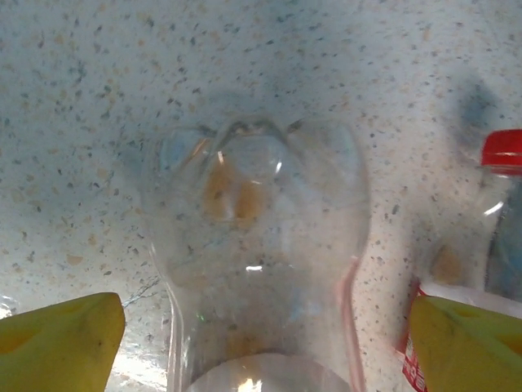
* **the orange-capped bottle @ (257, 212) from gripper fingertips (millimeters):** 54
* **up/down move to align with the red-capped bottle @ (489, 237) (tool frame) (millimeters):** 37 down
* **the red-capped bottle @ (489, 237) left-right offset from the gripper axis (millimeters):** 137 right
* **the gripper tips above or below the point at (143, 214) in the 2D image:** below
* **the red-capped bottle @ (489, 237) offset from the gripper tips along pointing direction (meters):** 0.095
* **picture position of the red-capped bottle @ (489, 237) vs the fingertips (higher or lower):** higher
